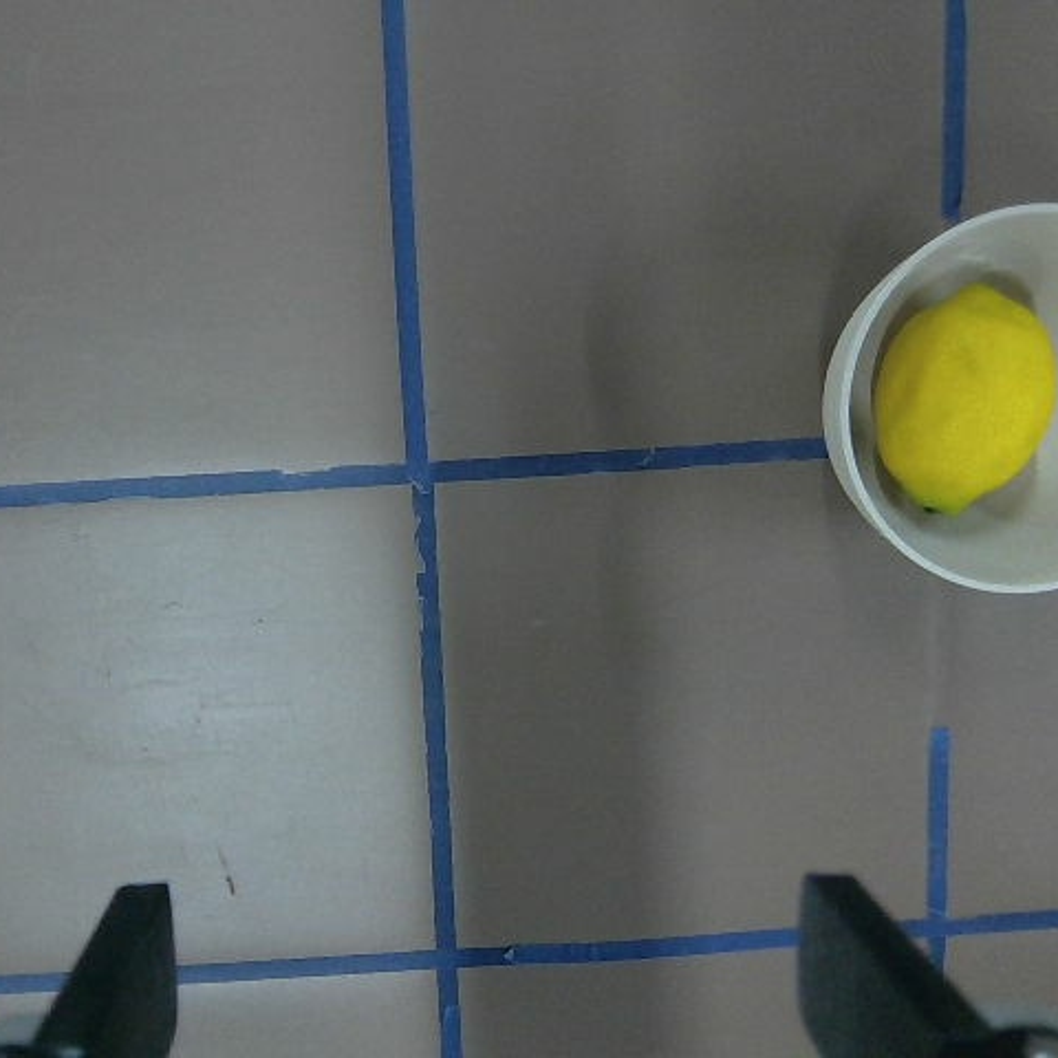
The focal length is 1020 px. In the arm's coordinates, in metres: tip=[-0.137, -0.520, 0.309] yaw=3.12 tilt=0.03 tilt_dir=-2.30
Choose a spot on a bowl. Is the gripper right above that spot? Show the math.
Bowl: pixel (1028, 538)
Where the gripper would land: (421, 592)
Error right in the image ≈ 0.262 m
Error up in the image ≈ 0.023 m
Image right, in the arm's axes = (cos(yaw), sin(yaw)) = (cos(3.12), sin(3.12)) = (-1.000, 0.022)
Image up, in the arm's axes = (-sin(yaw), cos(yaw)) = (-0.022, -1.000)
Move = error right × image right + error up × image up = 0.262 × (-1.000, 0.022) + 0.023 × (-0.022, -1.000) = (-0.263, -0.017) m
Target = tip + move = (-0.137, -0.520) + (-0.263, -0.017) = (-0.400, -0.537) m
Length of the move = √((-0.263)² + (-0.017)²) = 0.264 m
Lined up (within 0.02 m)? 0.264 ≥ 0.02, so no
